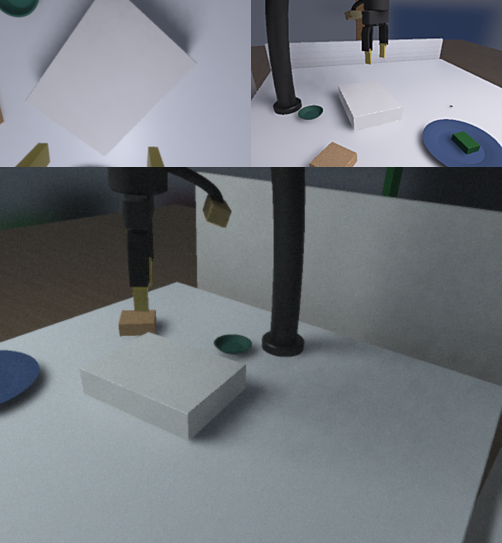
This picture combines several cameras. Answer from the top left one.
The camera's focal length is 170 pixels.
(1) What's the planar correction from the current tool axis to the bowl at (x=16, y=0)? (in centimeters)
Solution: left by 15.2 cm and up by 15.0 cm
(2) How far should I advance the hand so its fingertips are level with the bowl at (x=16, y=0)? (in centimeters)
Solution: 17.2 cm
